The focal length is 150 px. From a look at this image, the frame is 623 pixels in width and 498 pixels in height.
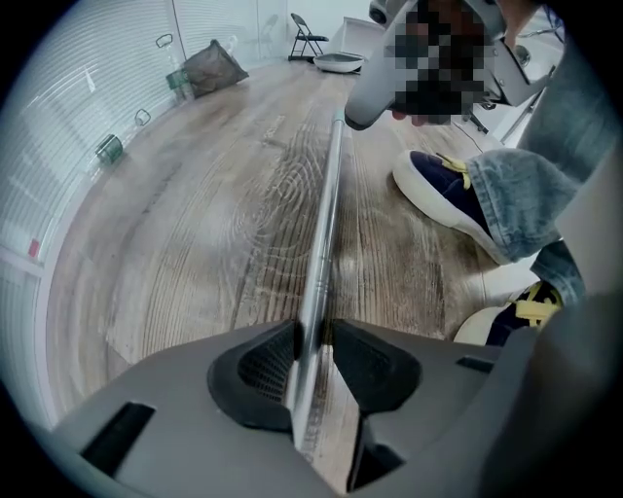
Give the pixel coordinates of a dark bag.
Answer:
[212, 67]

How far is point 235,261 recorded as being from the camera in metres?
0.117

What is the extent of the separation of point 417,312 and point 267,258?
0.466 feet

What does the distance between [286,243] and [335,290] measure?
57 millimetres

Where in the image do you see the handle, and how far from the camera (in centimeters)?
[329,204], 13.7 centimeters

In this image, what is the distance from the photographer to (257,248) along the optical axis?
0.403 feet

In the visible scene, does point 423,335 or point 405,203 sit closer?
point 423,335

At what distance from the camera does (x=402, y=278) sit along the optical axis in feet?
0.403

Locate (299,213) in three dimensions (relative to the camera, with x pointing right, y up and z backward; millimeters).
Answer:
(-14, 34, -140)

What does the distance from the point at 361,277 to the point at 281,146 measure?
0.670ft

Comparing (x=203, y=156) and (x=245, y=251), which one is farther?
(x=203, y=156)

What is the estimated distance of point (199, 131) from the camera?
0.209 m

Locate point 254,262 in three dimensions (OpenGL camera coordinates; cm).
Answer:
(-4.9, -1.2, -11.8)

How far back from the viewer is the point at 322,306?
109 millimetres

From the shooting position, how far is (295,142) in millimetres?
192

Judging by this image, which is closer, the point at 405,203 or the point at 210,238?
the point at 210,238

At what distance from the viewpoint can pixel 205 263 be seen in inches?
4.47

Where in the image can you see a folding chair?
[306, 38]

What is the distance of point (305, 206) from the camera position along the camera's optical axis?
14.4 centimetres

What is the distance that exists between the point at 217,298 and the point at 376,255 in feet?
0.468
